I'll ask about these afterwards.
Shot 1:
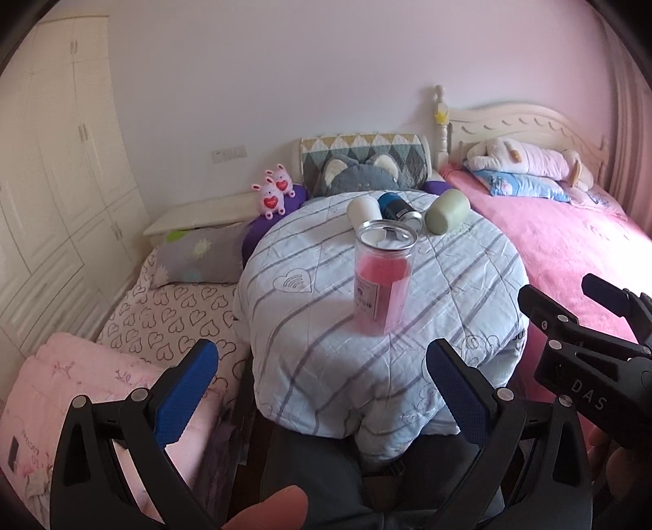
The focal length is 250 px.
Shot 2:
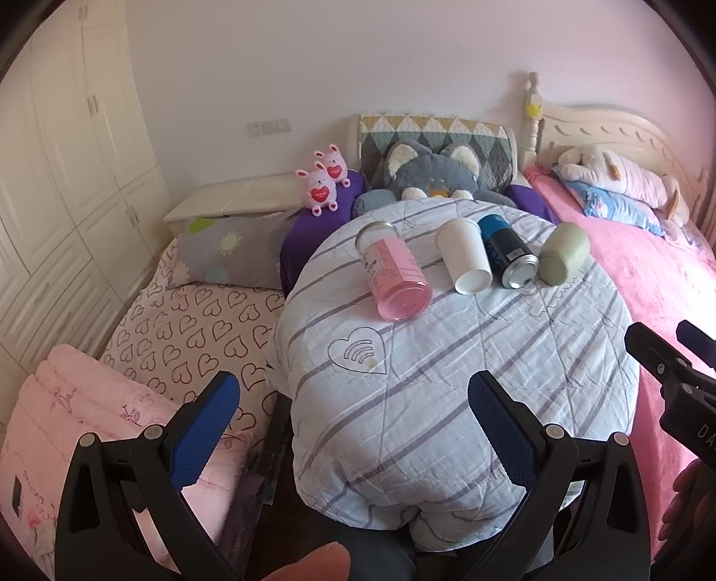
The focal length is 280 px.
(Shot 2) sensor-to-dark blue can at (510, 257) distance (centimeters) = 32
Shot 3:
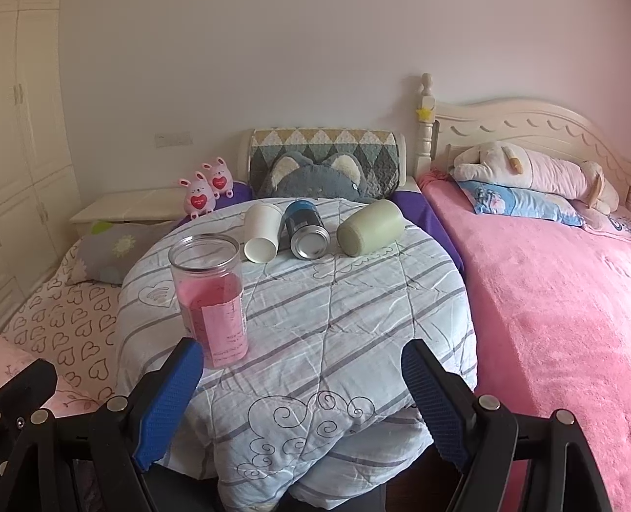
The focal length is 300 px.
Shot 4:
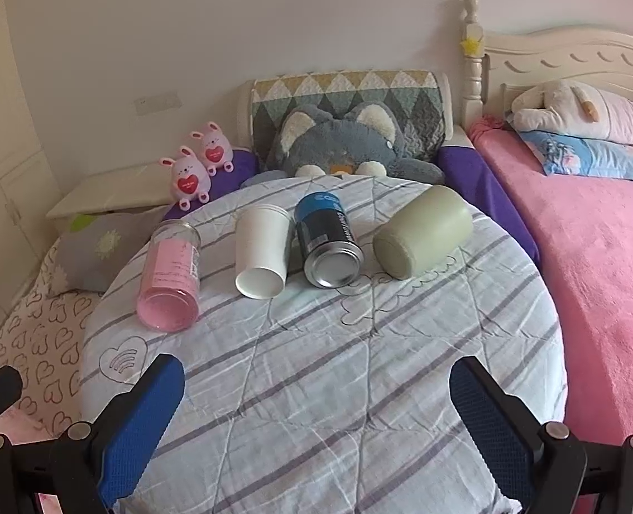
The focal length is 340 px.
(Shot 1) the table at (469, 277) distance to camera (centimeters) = 36
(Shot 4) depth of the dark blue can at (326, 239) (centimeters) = 35
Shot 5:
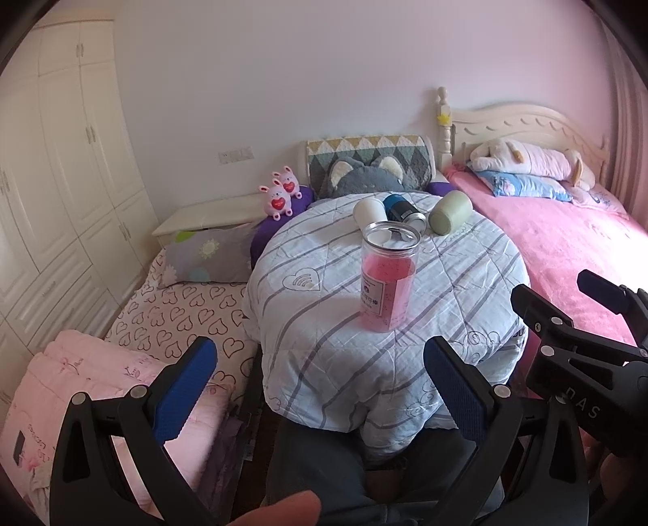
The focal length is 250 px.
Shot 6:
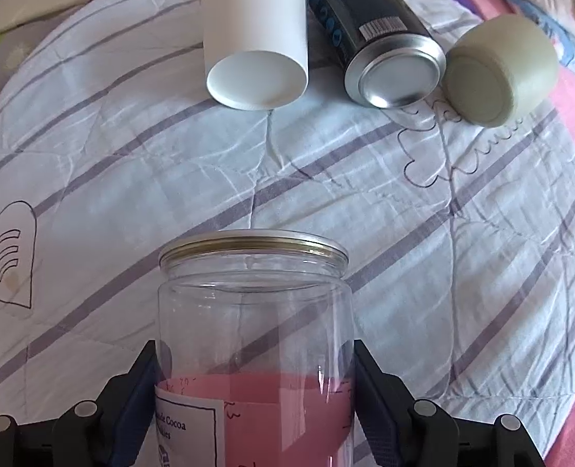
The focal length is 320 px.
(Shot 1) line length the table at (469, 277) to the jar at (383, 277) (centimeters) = 21
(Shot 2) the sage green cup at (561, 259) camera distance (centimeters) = 31
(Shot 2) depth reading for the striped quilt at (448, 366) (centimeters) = 28
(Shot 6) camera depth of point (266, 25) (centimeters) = 13
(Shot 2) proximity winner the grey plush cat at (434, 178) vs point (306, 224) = point (306, 224)
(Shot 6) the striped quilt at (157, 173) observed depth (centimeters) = 15
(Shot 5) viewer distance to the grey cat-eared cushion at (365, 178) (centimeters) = 112
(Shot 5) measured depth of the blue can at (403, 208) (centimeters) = 48
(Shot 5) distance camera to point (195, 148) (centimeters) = 147
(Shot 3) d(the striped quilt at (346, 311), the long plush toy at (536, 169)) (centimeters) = 129
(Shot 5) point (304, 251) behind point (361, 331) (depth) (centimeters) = 18
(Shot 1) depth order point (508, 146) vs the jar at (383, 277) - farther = point (508, 146)
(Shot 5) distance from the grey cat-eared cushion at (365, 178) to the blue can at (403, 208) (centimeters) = 70
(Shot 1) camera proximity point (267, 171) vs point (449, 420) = point (449, 420)
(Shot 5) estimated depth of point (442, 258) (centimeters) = 43
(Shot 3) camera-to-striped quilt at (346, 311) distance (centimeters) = 38
